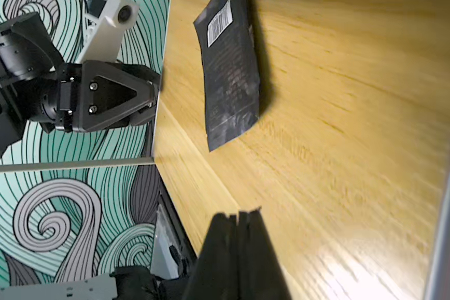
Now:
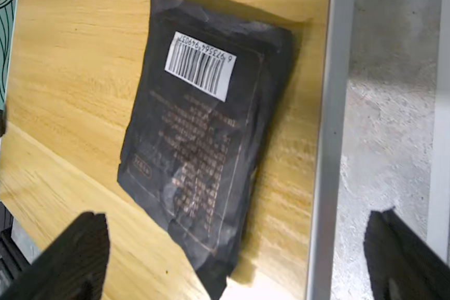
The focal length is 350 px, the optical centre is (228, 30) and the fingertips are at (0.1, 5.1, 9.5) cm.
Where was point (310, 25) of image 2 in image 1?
[437, 112]
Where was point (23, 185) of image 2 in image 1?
[168, 153]
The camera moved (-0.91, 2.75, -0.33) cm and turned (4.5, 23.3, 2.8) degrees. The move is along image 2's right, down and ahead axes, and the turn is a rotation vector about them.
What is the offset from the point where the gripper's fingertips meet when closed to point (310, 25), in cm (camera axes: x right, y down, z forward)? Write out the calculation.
Same point in image 1: (437, 112)
Lens distortion: small
Without the rotation = (437, 112) rotated by (-4.5, -23.3, -2.8) degrees = (280, 122)
Parallax in y = 122 - 25 = 97 px
Pixels from centre = 122 - 30 = 92 px
Depth = (focal length × move down - pixels from centre × move ahead) / parallax = (350 × 2.75 - 92 × (-0.33)) / 97 = (962.5 - (-30.36)) / 97 = 992.86 / 97 = 10.2 cm
Right of the camera = (x - centre x) × depth / focal length = (310 - 228) × 10.2 / 350 = 2.4 cm
Down from the camera = (y - centre y) × depth / focal length = (25 - 30) × 10.2 / 350 = -0.1 cm
Offset = (right, down, depth) - fingertips = (2.4, -0.1, 10.2) - (0.1, 5.1, 9.5) = (2.3, -5.2, 0.7) cm
If I closed now, would that point be between the fingertips? no
